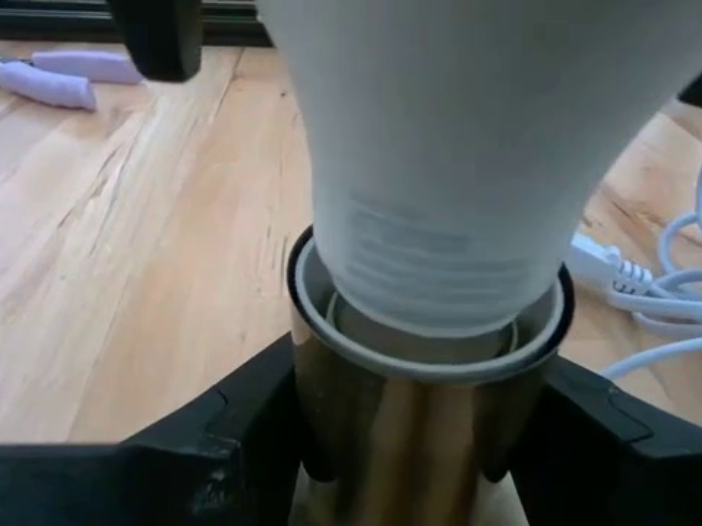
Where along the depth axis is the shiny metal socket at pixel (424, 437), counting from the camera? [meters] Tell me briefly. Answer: About 0.070 m.
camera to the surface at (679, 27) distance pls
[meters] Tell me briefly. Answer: Somewhere near 0.039 m.
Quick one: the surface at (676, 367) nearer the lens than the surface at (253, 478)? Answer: No.
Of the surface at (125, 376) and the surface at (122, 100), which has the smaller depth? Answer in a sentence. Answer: The surface at (125, 376) is closest.
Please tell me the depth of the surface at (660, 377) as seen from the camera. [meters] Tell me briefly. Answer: About 0.154 m.
